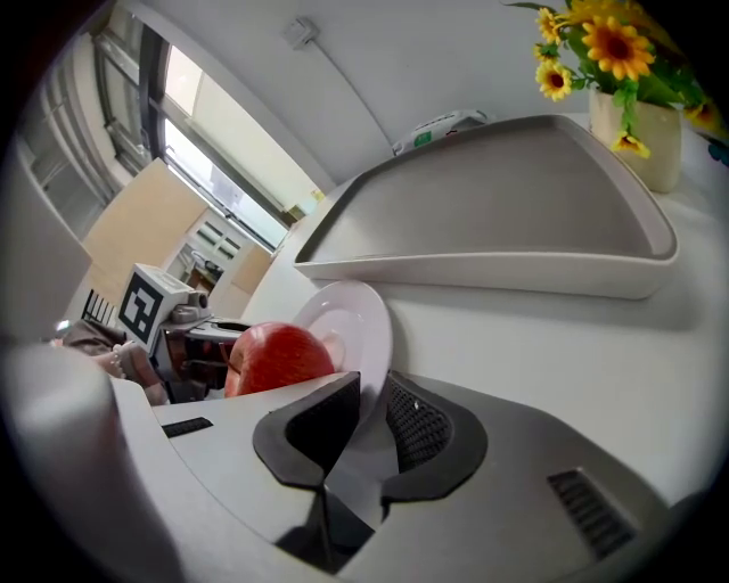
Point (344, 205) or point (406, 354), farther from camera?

Point (344, 205)

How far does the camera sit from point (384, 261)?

12.9 cm

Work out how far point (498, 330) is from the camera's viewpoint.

8.5 cm

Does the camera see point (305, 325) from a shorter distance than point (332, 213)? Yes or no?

Yes

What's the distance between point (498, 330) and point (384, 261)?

9.0 cm

